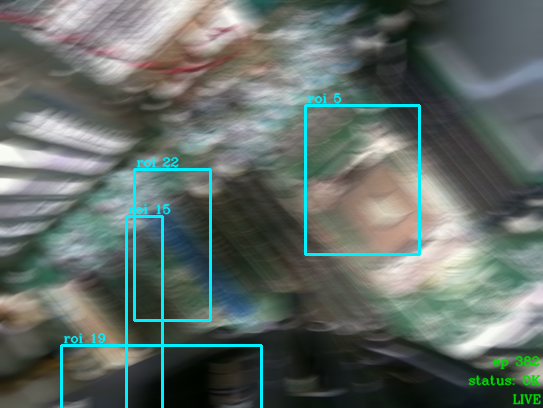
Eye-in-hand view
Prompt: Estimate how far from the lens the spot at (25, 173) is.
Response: 167 millimeters.

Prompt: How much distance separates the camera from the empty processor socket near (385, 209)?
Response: 224 millimeters.

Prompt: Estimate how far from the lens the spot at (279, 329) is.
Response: 109 millimeters.

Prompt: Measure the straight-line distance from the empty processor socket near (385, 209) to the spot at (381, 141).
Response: 45 millimeters.

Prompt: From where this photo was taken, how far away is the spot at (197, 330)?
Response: 233 millimeters.

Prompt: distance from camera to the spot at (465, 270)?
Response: 225 millimeters.

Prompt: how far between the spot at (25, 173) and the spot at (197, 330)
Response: 142 millimeters.

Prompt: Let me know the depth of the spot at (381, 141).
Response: 222 millimeters.

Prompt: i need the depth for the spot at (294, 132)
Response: 225 millimeters.

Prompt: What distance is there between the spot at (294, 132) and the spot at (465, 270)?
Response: 149 millimeters.

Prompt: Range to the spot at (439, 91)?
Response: 218 millimeters.

